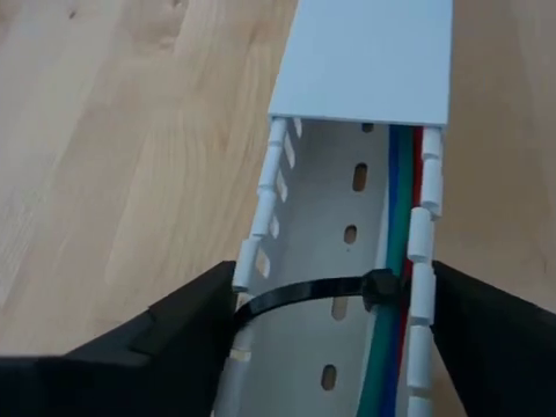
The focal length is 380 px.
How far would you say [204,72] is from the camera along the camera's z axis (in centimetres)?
20.1

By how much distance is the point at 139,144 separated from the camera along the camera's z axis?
19.0 cm

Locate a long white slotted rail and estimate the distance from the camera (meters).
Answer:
(321, 220), 0.140 meters

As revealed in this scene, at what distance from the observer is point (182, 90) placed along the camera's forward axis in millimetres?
199

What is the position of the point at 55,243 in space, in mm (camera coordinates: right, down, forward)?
(-101, 16, 175)

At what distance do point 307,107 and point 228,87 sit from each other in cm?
9.5

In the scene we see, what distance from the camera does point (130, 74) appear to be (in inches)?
8.38

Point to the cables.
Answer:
(397, 226)

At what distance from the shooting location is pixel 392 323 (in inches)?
3.69

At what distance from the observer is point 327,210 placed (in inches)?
5.55

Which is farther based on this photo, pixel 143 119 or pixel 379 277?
pixel 143 119

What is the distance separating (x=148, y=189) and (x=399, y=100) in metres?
0.120

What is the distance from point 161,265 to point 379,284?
9.8 cm

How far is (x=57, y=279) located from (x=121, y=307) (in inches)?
1.40

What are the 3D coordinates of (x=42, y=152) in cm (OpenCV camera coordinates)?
(-12.3, -2.9, 20.3)

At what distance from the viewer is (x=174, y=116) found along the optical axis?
0.192m

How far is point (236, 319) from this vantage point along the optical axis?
0.314 feet

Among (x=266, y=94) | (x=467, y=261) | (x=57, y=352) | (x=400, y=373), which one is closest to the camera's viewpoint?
(x=400, y=373)

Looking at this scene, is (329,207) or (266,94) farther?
(266,94)

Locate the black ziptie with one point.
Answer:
(304,298)
